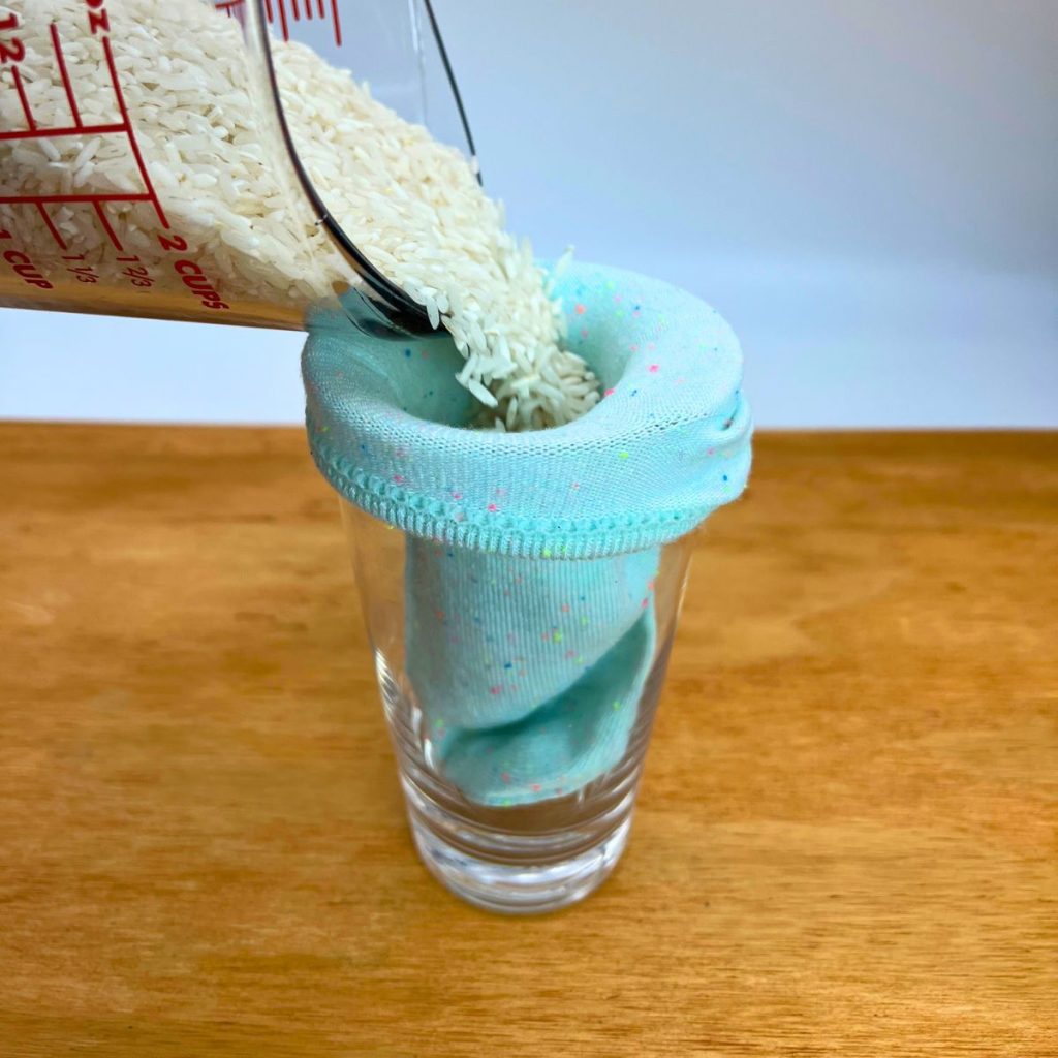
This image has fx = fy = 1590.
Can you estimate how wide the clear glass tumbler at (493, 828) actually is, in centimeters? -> The clear glass tumbler at (493, 828): about 9.1 centimeters.
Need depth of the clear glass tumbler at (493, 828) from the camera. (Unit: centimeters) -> Close to 37.9 centimeters.
